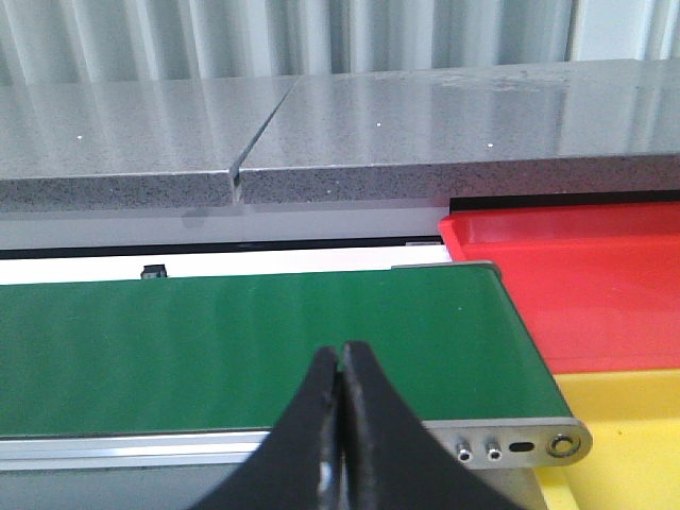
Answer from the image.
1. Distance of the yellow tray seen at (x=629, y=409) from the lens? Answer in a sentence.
The distance from the camera to the yellow tray is 33.3 centimetres.
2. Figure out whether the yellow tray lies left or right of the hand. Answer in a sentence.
Horizontally, the yellow tray is offset from the gripper to the right.
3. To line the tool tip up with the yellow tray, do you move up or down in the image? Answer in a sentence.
In the camera picture, the jaws need to travel toward the yellow tray by going down.
